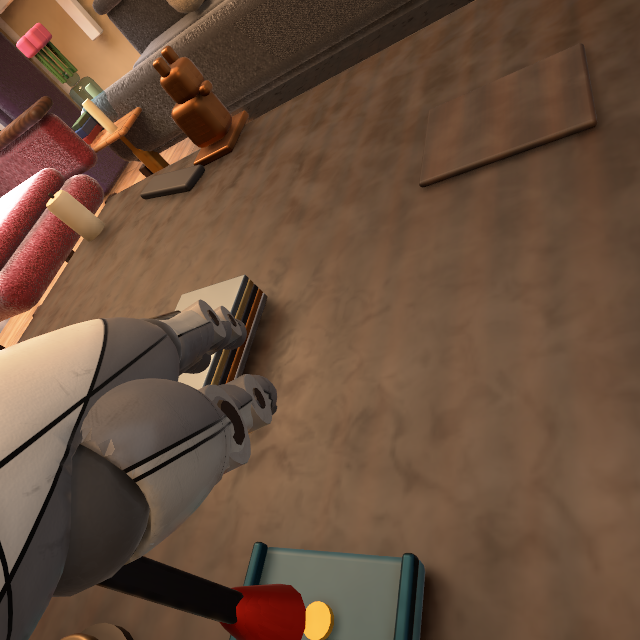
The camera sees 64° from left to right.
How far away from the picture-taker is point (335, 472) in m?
0.372

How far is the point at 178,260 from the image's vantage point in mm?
745

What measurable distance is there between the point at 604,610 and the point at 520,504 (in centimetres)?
6.1

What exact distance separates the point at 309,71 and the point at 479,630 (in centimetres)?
351.1

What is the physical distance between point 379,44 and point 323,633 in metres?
3.157

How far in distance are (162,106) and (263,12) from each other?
0.843 meters

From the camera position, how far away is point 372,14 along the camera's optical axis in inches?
89.42

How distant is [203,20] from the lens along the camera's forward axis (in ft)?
8.163

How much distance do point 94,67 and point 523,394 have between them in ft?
14.650

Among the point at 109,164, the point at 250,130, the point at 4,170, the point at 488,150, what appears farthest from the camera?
the point at 109,164

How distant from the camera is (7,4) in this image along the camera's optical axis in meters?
3.491

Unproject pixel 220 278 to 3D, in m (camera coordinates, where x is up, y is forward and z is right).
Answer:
(0.052, 0.641, -0.124)

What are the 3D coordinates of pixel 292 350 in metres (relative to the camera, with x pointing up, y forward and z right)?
(-0.029, 0.480, -0.026)

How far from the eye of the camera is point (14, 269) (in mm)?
2400

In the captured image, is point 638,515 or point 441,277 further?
point 441,277

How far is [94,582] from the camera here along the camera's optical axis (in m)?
0.078

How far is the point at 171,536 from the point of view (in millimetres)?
428

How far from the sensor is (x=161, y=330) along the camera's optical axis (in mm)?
131

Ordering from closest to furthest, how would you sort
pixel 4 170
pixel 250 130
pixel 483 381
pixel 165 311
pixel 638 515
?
1. pixel 638 515
2. pixel 483 381
3. pixel 165 311
4. pixel 250 130
5. pixel 4 170

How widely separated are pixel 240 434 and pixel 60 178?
3.049 meters

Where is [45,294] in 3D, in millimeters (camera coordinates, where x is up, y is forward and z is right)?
(184, 3713, -1986)

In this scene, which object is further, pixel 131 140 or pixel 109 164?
pixel 109 164

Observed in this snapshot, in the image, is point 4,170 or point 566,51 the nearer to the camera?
point 566,51
